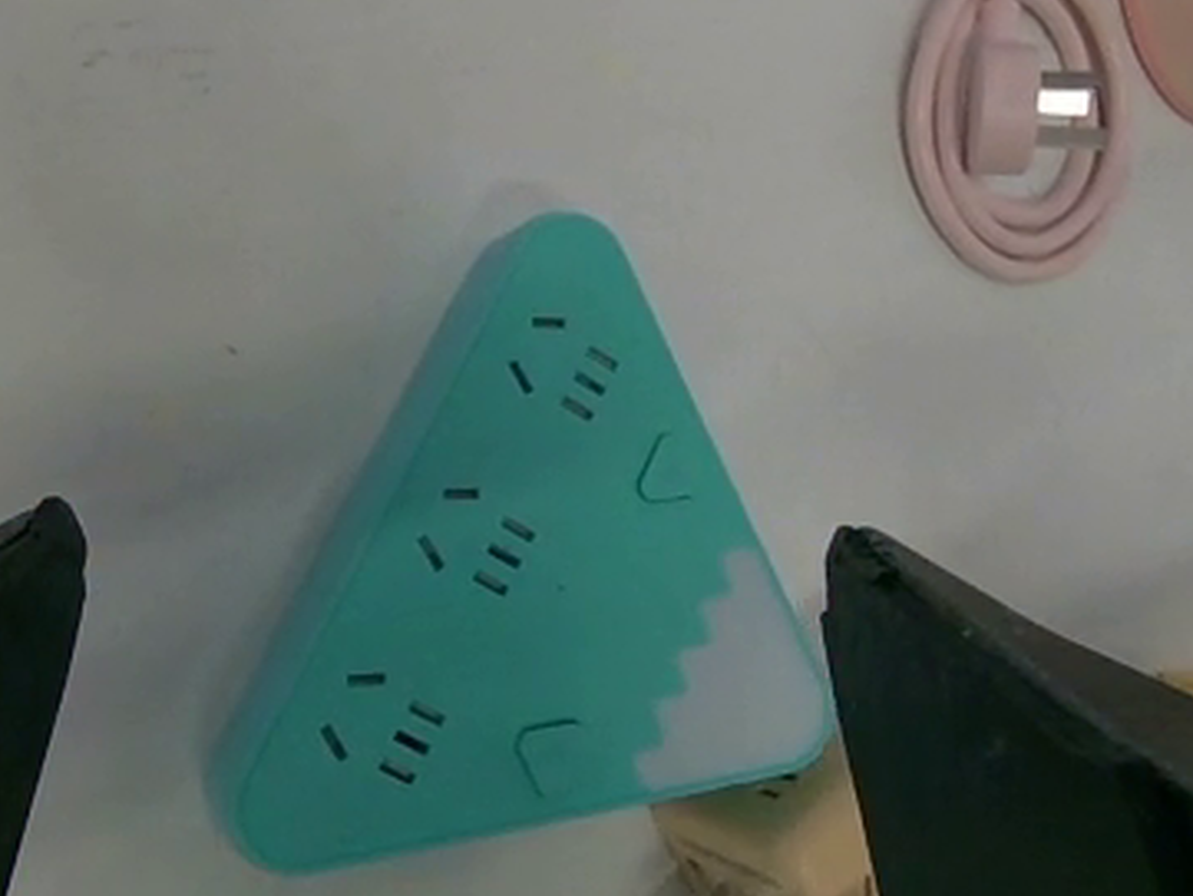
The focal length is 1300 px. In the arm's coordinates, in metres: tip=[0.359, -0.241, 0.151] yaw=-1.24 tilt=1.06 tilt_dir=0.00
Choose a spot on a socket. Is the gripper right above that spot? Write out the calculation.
Socket: at (540, 626)
Where the gripper would land: (140, 529)
Error right in the image ≈ 0.074 m
Error up in the image ≈ -0.019 m
Image right, in the arm's axes = (cos(yaw), sin(yaw)) = (cos(-1.24), sin(-1.24)) = (0.325, -0.946)
Image up, in the arm's axes = (-sin(yaw), cos(yaw)) = (0.946, 0.325)
Move = error right × image right + error up × image up = 0.074 × (0.325, -0.946) + (-0.019) × (0.946, 0.325) = (0.006, -0.076) m
Goal = tip + move = (0.359, -0.241) + (0.006, -0.076) = (0.365, -0.317) m
Distance to move = √(0.006² + (-0.076)²) = 0.076 m
Lined up (within 0.02 m)? 0.076 ≥ 0.02, so no
